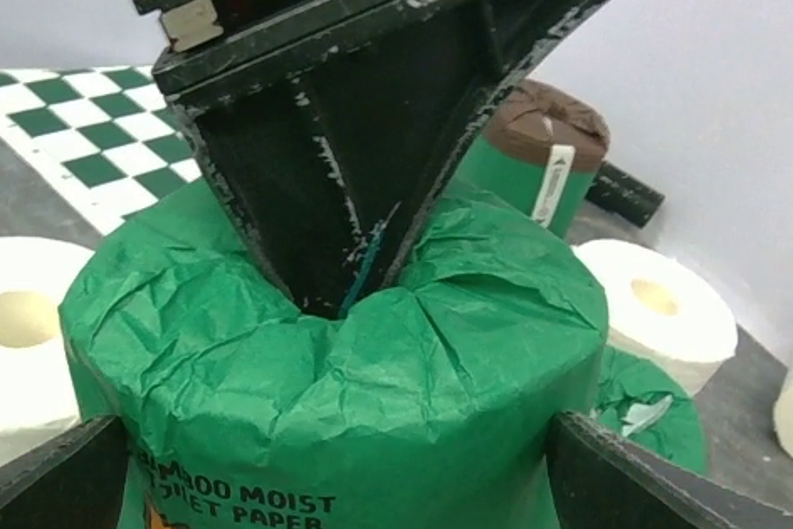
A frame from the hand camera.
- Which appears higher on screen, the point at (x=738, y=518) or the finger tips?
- the finger tips
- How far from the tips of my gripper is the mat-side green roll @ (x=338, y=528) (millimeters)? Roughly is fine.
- roughly 22 mm
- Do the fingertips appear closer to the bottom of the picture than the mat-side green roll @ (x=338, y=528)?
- no
